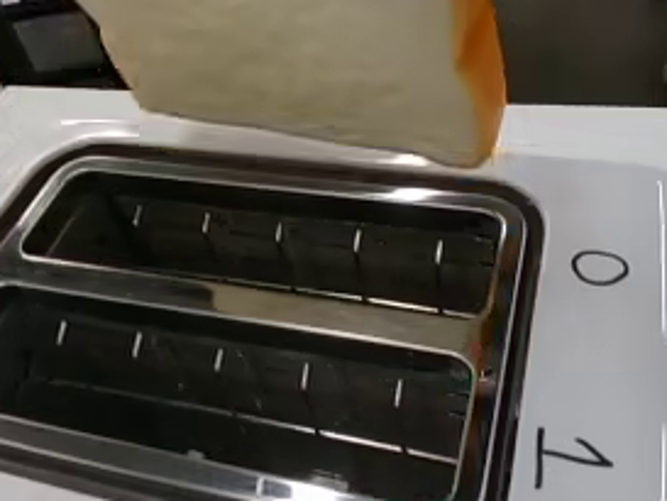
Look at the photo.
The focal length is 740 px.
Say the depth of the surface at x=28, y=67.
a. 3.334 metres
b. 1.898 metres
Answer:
b
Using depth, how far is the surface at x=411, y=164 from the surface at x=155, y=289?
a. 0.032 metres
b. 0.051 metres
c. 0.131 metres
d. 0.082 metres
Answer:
d
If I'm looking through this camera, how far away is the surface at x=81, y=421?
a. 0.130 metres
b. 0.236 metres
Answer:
b
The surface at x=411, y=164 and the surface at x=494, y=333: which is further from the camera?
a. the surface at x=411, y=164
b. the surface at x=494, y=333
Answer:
a
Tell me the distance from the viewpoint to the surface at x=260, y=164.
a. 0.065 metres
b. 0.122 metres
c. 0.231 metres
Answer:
c
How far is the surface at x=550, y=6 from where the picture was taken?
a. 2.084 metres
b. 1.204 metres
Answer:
a
